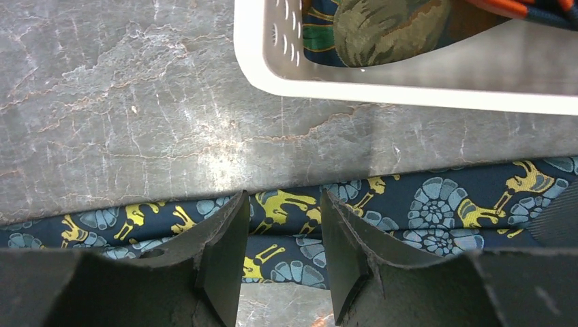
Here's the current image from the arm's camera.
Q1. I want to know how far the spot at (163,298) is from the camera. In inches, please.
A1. About 2 inches.

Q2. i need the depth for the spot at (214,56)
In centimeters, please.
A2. 19 centimeters.

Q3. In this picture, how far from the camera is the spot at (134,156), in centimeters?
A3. Depth: 21 centimeters.

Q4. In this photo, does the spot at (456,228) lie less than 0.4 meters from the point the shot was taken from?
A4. Yes

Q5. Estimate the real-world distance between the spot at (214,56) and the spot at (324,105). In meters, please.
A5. approx 0.08 meters

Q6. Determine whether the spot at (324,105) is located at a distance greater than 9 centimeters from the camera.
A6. Yes

